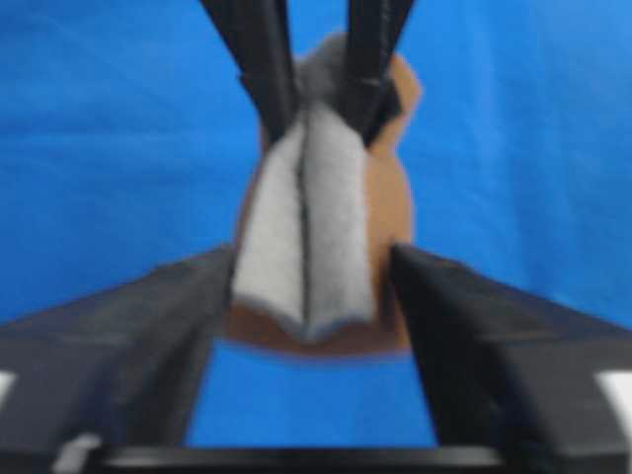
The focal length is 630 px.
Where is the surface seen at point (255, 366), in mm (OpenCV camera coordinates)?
(-22, 58, 274)

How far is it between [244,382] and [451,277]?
0.543 ft

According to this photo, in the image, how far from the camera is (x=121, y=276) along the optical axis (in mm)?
291

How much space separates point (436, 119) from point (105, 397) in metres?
0.249

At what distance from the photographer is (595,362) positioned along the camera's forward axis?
0.089 metres

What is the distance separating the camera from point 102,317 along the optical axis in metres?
0.104

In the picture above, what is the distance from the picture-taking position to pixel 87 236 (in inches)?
11.74

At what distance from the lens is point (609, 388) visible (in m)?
0.087

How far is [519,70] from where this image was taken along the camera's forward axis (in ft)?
1.028

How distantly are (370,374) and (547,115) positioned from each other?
15.2 cm

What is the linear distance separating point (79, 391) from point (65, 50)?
0.287 m

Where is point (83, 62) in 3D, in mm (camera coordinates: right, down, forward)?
(-116, -89, 329)

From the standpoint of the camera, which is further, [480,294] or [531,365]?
[480,294]

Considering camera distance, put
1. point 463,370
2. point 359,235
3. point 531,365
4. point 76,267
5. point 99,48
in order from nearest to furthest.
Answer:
point 531,365
point 463,370
point 359,235
point 76,267
point 99,48

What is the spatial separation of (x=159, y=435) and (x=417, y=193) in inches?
7.91

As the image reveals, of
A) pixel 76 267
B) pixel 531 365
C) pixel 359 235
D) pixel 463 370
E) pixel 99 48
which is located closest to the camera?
pixel 531 365

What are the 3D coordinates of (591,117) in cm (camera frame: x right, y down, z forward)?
(13.8, -5.6, 30.3)

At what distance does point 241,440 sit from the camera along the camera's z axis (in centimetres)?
26.4

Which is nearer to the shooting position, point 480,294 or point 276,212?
point 480,294

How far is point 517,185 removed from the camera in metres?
0.294

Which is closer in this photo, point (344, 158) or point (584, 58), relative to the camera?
point (344, 158)

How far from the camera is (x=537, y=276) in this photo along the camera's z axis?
0.279 m

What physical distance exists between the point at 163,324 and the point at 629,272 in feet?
0.774
